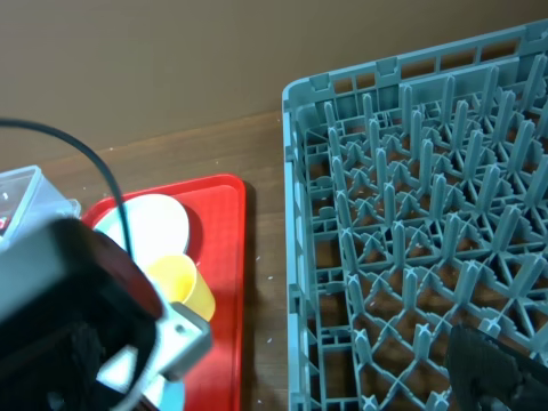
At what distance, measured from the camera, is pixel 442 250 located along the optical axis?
16.13 inches

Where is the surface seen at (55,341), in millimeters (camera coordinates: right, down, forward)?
(-47, 29, 78)

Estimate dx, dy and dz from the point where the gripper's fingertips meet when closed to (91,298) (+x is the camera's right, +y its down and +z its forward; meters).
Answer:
(-0.076, 0.005, 0.060)

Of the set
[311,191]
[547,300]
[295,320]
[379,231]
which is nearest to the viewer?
[295,320]

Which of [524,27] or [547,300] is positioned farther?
[524,27]

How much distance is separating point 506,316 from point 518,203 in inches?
5.57

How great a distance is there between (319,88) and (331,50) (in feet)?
0.28

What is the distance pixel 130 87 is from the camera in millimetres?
642

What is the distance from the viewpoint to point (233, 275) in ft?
1.62

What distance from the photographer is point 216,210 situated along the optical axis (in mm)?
569

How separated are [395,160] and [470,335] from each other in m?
0.46

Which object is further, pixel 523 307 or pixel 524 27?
pixel 524 27

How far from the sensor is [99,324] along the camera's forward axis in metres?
0.16

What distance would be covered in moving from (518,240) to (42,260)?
1.474 ft

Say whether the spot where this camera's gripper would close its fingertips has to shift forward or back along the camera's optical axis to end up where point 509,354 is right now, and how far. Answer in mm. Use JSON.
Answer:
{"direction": "back", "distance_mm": 21}

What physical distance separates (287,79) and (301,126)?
0.354 feet

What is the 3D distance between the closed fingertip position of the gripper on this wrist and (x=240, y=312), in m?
0.37

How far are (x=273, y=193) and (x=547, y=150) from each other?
36.1 centimetres

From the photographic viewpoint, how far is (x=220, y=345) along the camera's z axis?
441mm

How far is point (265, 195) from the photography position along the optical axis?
56.2 cm

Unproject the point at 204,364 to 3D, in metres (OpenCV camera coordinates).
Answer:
(-0.081, 0.187, 0.432)

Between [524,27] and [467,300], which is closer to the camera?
[467,300]

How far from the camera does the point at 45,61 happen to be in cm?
60.3

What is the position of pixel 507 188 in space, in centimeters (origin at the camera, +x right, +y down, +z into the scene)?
(27.7, -2.0, 43.9)

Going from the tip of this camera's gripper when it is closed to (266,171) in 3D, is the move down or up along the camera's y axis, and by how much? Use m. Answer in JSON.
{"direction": "up", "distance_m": 0.088}

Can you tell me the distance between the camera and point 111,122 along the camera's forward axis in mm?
706

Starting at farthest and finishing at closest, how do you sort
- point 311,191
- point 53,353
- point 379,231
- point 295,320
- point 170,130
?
point 170,130 > point 311,191 > point 379,231 > point 295,320 > point 53,353
